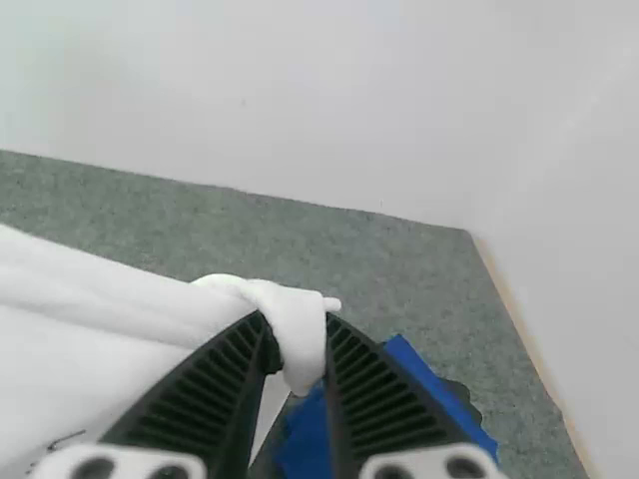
What's the distance from my viewpoint to point <445, 120>? Use metres. Roughly is fine. Answer in JSON.
Answer:
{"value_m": 0.56}
What's the range from the camera to point <180, 259>? Use metres. Roughly is fine. Answer in JSON.
Answer:
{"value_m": 0.49}
Along the viewing direction, how far away is point <179, 225>? Use metres. Roughly is fine. Answer in JSON.
Answer:
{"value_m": 0.52}
how far point <289, 328> from point <520, 456>
Use metres. Roughly is fine. Answer in JSON.
Answer:
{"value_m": 0.44}
Compare point <289, 328> with point <520, 456>: which one is closer to the camera? Answer in JSON.
Answer:
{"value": "point <289, 328>"}
